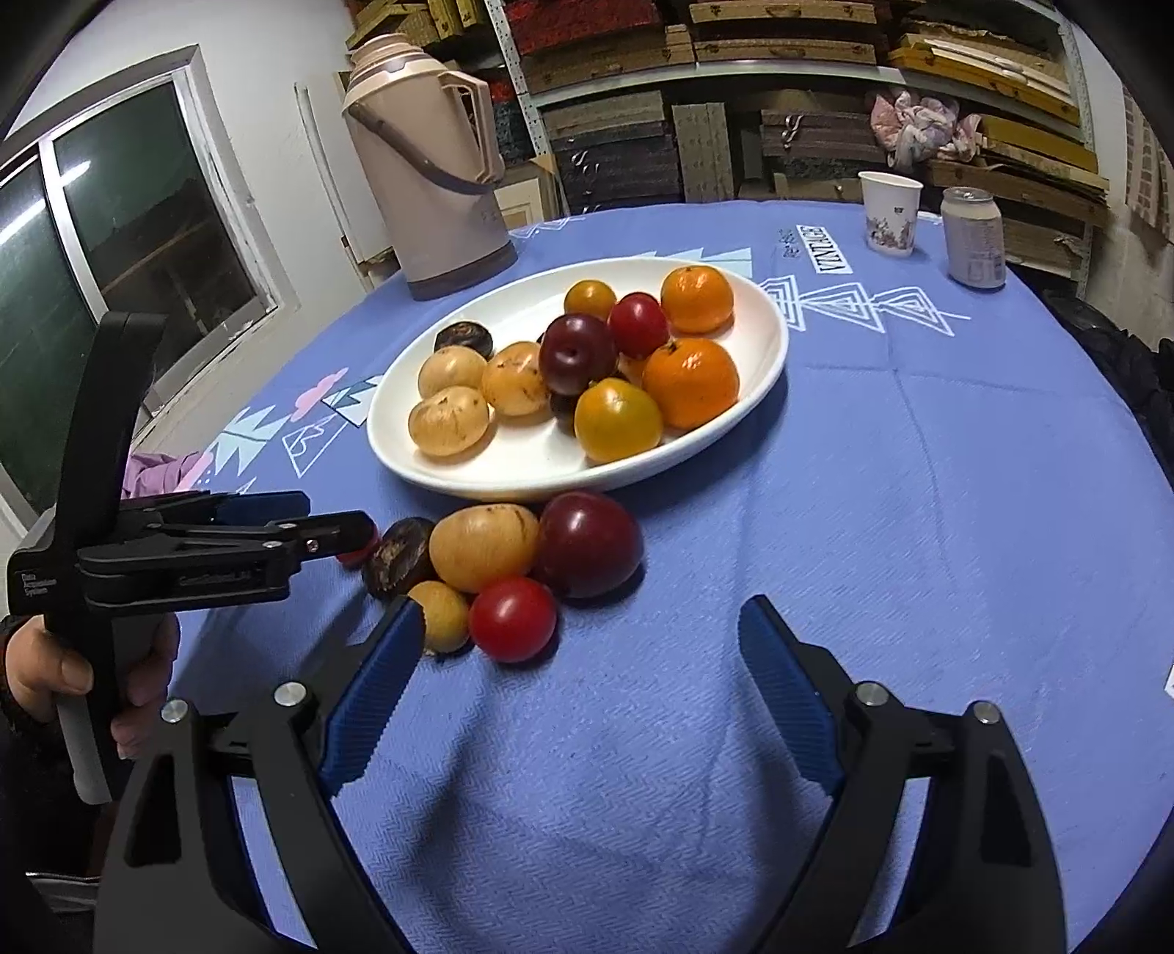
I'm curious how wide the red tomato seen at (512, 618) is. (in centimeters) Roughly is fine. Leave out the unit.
3

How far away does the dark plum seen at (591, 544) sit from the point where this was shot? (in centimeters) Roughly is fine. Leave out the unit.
15

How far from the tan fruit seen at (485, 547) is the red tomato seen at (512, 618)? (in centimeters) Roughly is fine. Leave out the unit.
3

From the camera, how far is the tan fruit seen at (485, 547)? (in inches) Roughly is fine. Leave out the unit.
6

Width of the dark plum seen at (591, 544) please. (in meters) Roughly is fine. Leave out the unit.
0.04

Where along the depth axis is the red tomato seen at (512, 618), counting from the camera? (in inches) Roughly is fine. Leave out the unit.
6

